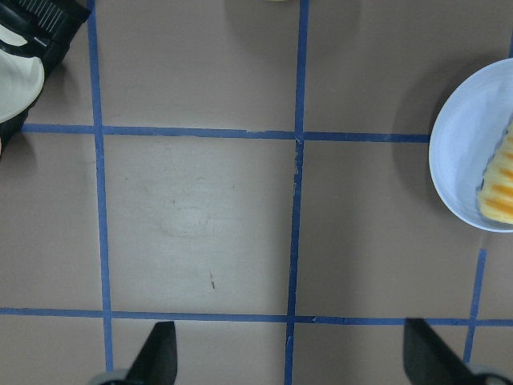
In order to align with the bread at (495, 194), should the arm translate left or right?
right
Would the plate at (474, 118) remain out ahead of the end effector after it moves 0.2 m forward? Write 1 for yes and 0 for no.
1
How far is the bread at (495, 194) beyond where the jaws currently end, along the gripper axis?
0.271 m
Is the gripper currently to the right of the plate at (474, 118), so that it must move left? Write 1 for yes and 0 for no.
0
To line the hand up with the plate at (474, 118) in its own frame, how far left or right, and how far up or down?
0.241 m to the right; 0.115 m up
